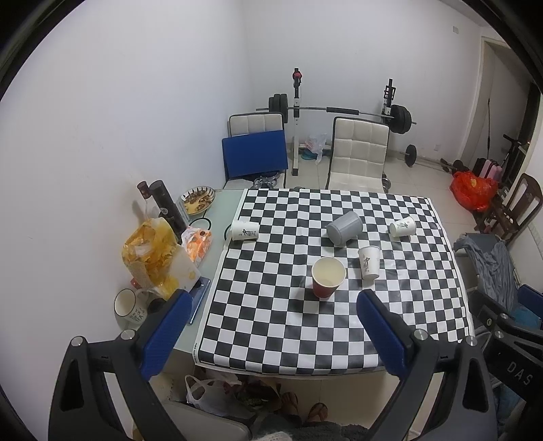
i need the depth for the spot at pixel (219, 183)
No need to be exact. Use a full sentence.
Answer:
The spot at pixel (219, 183) lies at roughly 1.4 m from the camera.
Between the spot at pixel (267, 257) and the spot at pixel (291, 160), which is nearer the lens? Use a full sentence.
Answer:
Of the spot at pixel (267, 257) and the spot at pixel (291, 160), the one nearer the lens is the spot at pixel (267, 257).
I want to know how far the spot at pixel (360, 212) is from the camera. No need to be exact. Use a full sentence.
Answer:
The estimated depth of the spot at pixel (360, 212) from the camera is 0.8 m.
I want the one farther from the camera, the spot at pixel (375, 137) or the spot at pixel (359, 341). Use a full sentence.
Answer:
When the spot at pixel (375, 137) and the spot at pixel (359, 341) are compared by camera distance, the farther is the spot at pixel (375, 137).
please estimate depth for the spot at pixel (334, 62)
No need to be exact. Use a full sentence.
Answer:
In camera coordinates, the spot at pixel (334, 62) has a depth of 1.6 m.
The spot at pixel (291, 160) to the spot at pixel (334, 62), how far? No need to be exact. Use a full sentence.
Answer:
The 3D distance between the spot at pixel (291, 160) and the spot at pixel (334, 62) comes to 1.3 m.
